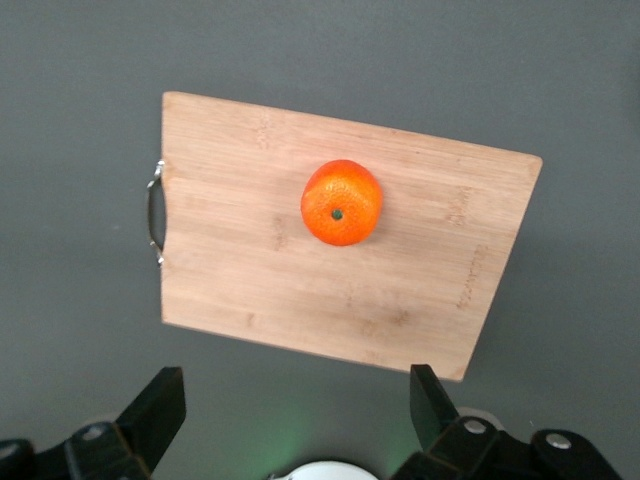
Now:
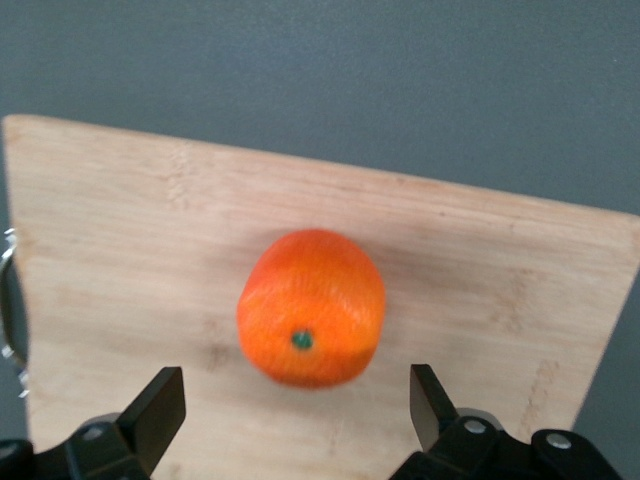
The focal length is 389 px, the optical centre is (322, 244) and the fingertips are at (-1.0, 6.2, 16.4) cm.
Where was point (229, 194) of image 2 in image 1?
[293, 139]
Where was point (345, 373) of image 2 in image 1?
[359, 234]
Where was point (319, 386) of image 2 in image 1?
[345, 242]
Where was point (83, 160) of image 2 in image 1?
[208, 118]
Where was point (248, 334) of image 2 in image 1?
[307, 212]
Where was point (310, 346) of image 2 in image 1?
[341, 217]
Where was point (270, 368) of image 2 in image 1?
[319, 231]
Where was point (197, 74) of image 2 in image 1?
[274, 67]
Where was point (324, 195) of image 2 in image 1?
[348, 140]
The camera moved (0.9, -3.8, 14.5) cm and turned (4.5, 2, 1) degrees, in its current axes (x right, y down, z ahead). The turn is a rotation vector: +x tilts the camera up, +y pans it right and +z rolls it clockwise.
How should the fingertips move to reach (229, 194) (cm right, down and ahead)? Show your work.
In image 1: (293, 139)
Lens distortion: small
Without the rotation = (293, 139) rotated by (-4.5, -2, -1) degrees = (278, 172)
Shift in x = 278 − 229 = 49 px
Pixels from centre = 278 − 322 = -44 px
Depth = (focal length × move right − pixels from centre × move ahead) ÷ shift = (389 × 0.9 − (-44) × 14.5) ÷ 49 = (350.1 − (-638)) ÷ 49 = 988.1 ÷ 49 = 20.2 cm
Right of the camera = (x − centre x) × depth ÷ focal length = (229 − 322) × 20.2 ÷ 389 = -4.8 cm
Down from the camera = (y − centre y) × depth ÷ focal length = (194 − 244) × 20.2 ÷ 389 = -2.6 cm
From the fingertips = (right, down, depth) − fingertips = (-4.8, -2.6, 20.2) − (-1.0, 6.2, 16.4) = (-3.8, -8.8, 3.8) cm
Between the fingers? no
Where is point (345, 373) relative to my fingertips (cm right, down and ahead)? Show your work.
In image 1: (359, 234)
Lens distortion: small
Without the rotation = (359, 234) rotated by (-4.5, -2, -1) degrees = (345, 264)
Shift in y = 264 − 373 = -109 px
Pixels from centre = 264 − 244 = 20 px
Depth = (focal length × move down − pixels from centre × move ahead) ÷ shift = (389 × (-3.8) − 20 × 14.5) ÷ (-109) = (-1478.2 − 290) ÷ (-109) = -1768.2 ÷ (-109) = 16.2 cm
Right of the camera = (x − centre x) × depth ÷ focal length = (345 − 322) × 16.2 ÷ 389 = 1.0 cm
Down from the camera = (y − centre y) × depth ÷ focal length = (373 − 244) × 16.2 ÷ 389 = 5.4 cm
From the fingertips = (right, down, depth) − fingertips = (1.0, 5.4, 16.2) − (-1.0, 6.2, 16.4) = (2.0, -0.8, -0.2) cm
Between the fingers? yes
